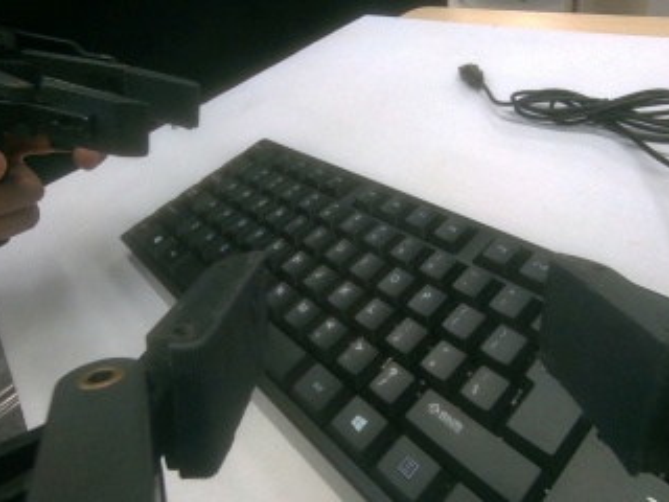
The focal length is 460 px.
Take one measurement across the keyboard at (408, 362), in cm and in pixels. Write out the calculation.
Real span ~ 12.5 cm
Endpoints: (319, 448), (533, 245)
Apparent span = sqrt((533 - 319)**2 + (448 - 245)**2) = 295 px
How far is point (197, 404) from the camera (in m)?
0.066
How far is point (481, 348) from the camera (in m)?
0.172
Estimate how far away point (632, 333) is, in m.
0.065
